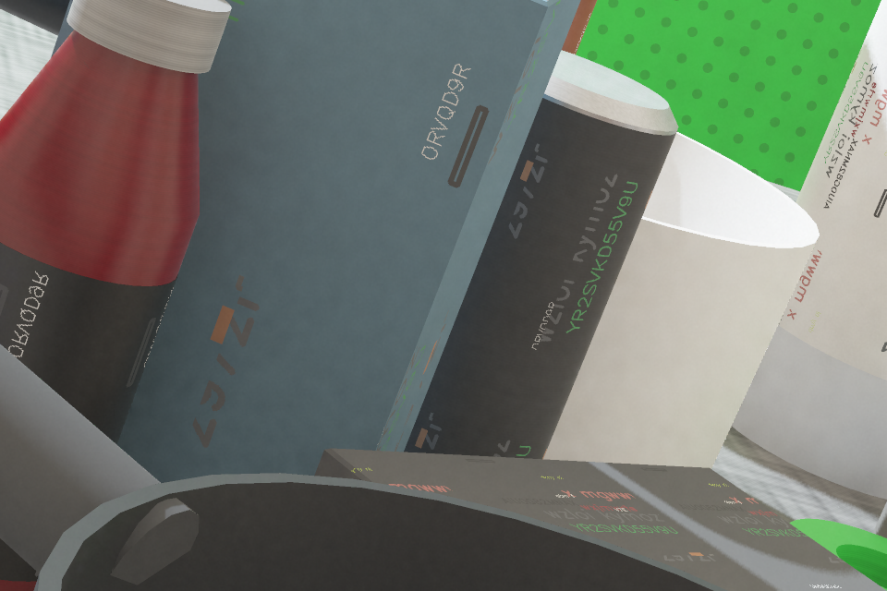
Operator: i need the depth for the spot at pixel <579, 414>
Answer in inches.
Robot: Along the camera's viewing axis, the spot at pixel <579, 414> is 27.2 in out.
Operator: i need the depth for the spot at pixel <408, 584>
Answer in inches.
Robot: Along the camera's viewing axis, the spot at pixel <408, 584> is 16.2 in out.
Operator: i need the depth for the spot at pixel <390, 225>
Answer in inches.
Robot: Along the camera's viewing axis, the spot at pixel <390, 225> is 20.7 in out.
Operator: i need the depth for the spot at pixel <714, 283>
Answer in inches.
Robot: Along the camera's viewing axis, the spot at pixel <714, 283> is 27.3 in out.
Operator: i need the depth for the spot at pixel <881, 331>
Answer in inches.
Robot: Along the camera's viewing axis, the spot at pixel <881, 331> is 33.3 in out.
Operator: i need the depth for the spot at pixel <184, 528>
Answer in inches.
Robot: Along the camera's viewing axis, the spot at pixel <184, 528> is 14.7 in out.
